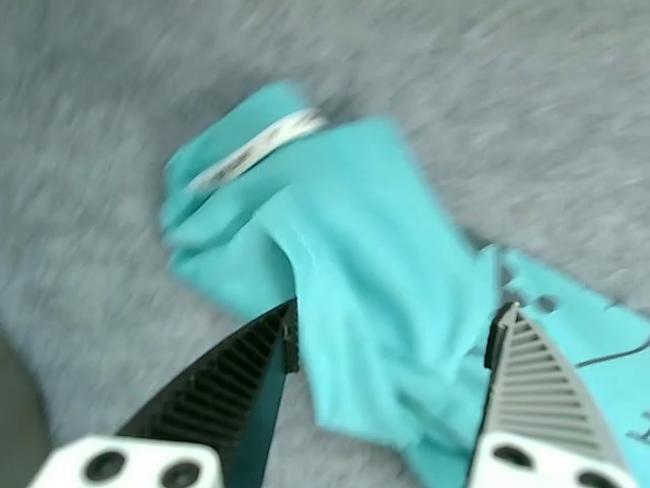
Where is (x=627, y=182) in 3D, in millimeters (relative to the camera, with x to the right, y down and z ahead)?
(146, -27, 218)

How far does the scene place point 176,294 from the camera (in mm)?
231

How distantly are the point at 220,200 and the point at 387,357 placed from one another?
0.355 feet

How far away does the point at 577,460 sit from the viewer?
0.071m

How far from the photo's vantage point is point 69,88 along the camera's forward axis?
215 millimetres

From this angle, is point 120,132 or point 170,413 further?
point 120,132

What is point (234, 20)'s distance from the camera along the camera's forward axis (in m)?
0.208

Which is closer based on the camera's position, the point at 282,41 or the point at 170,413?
the point at 170,413

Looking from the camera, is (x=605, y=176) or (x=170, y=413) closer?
(x=170, y=413)

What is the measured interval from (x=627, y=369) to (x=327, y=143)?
7.19 inches

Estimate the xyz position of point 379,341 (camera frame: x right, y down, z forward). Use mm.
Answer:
(30, 47, 217)

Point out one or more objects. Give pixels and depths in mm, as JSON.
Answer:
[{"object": "white neck tape", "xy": [260, 146], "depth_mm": 215}]

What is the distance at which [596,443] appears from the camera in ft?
0.253

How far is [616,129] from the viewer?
0.213m

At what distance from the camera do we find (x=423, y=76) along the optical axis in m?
0.208

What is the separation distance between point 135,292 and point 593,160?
22.8cm

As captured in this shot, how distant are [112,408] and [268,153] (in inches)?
6.27

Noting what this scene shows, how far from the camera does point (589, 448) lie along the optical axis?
0.076m
